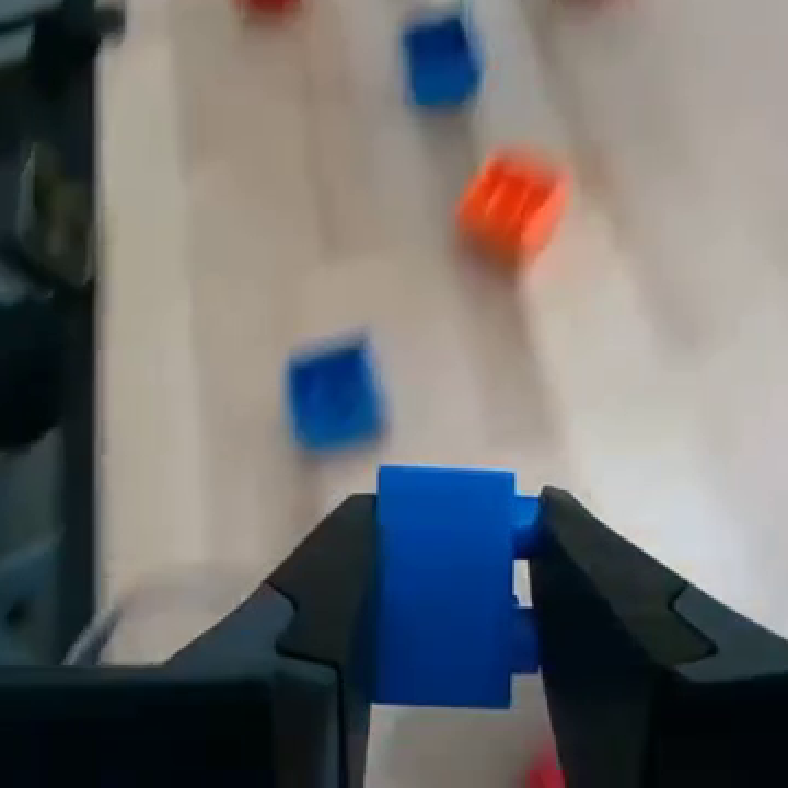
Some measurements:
Query: If a radar at the camera scanned the scene, which of the small blue block at (456, 638) or the small orange block at (515, 198) would give the longer echo delay?
1) the small blue block
2) the small orange block
Result: 2) the small orange block
Query: Pulled directly away from the camera, would the small orange block at (515, 198) lead the way ahead of the small blue block at (456, 638)?
1) no
2) yes
Result: 2) yes
